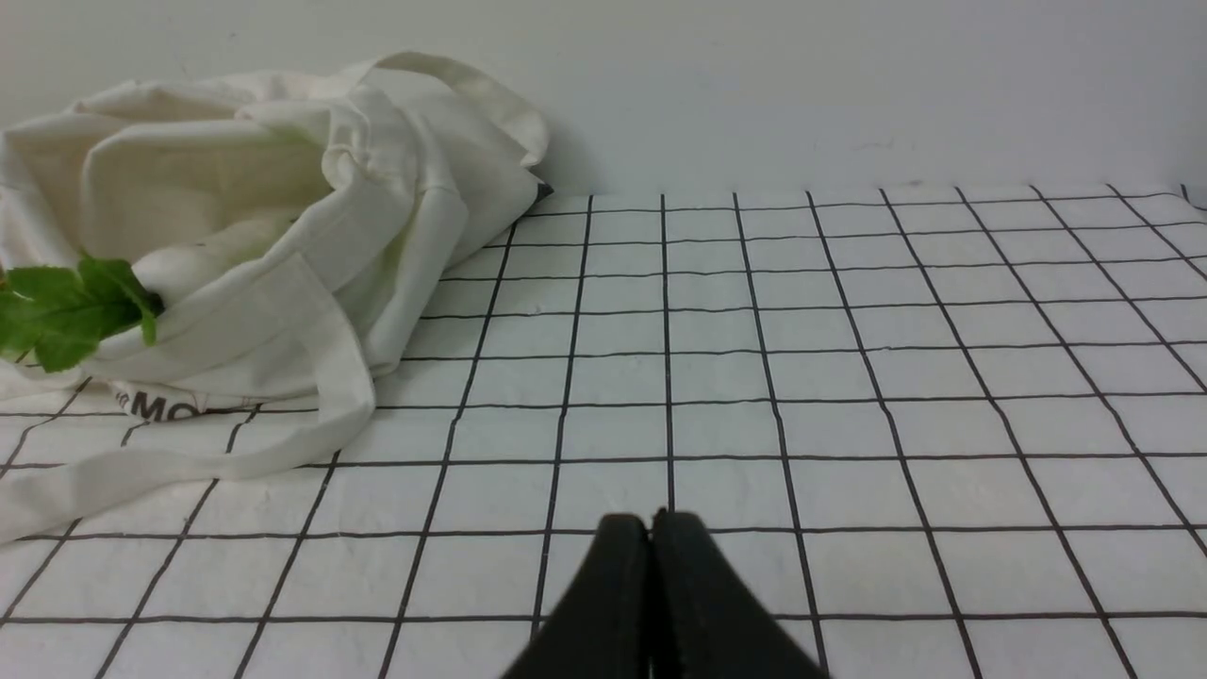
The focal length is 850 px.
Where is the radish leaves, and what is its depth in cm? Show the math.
Location: (65, 306)
Endpoints: (70, 268), (86, 356)
Size in the image = √((86 − 70)² + (356 − 268)²) = 89 px
True size ≈ 4.1 cm
Depth = focal length × true size / size in the image = 850 × 4.1 / 89 = 39.2 cm
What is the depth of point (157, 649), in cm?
29.6
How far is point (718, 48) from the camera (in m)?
0.535
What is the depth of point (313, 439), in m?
0.366
